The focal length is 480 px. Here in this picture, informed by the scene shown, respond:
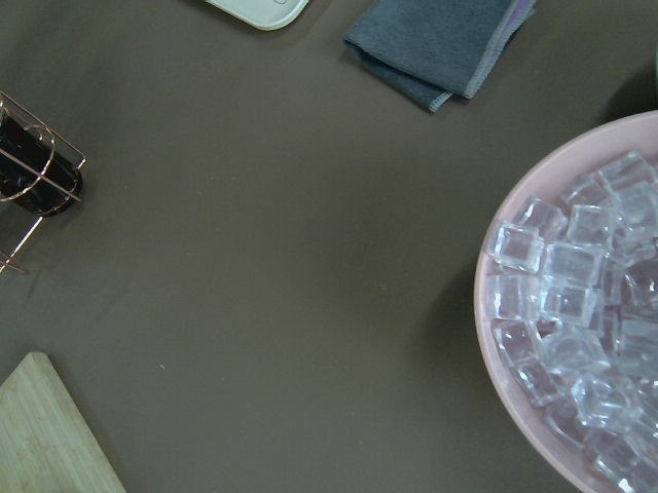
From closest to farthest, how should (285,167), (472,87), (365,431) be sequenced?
1. (365,431)
2. (472,87)
3. (285,167)

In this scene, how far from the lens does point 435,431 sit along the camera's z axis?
33.1 cm

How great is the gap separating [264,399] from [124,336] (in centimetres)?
15.7

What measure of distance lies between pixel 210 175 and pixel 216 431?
0.233 m

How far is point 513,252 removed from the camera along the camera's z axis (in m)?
0.281

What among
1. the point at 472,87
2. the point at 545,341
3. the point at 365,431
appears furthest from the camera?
the point at 472,87

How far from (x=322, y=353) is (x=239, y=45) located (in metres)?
0.326

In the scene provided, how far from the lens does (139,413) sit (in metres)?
0.416

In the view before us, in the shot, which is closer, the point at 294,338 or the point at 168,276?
the point at 294,338

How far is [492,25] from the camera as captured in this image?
38.6 cm

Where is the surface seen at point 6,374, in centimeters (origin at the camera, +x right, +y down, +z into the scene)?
(-32.8, 13.1, 48.0)

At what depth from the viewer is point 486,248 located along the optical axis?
0.914 feet

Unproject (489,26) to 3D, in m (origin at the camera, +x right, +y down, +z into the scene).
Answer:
(0.130, -0.178, 0.386)

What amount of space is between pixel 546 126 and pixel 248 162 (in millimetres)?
256

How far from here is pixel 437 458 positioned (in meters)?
0.326

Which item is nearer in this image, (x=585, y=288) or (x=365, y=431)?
(x=585, y=288)

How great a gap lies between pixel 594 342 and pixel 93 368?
1.367 feet

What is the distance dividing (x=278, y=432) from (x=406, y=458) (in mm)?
101

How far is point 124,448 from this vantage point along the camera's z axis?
0.412 meters

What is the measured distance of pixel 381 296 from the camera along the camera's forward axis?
0.369 meters

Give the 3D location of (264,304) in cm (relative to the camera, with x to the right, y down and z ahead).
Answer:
(-5.6, 5.0, 40.2)

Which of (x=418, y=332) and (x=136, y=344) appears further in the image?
(x=136, y=344)

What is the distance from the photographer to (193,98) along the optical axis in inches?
19.41
